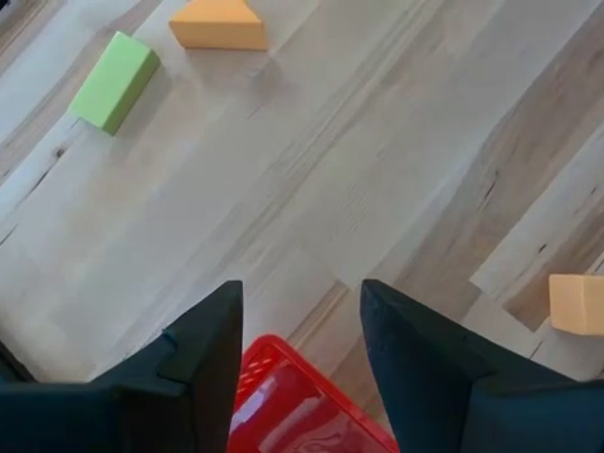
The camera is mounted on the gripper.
- TCP approach distance the block at [600, 306]: 3 inches
- the block at [600, 306] left or right of hand: Right
